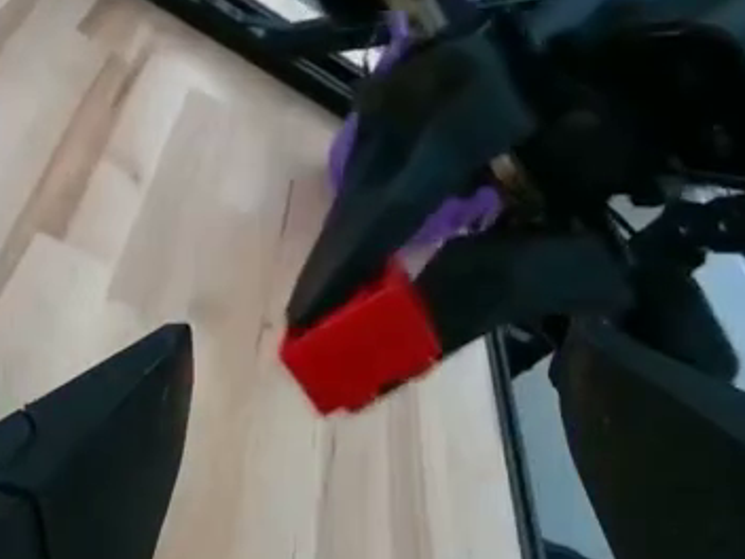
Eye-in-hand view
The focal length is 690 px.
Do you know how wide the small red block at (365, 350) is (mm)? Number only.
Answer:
21
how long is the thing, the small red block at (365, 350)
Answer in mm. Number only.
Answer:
32
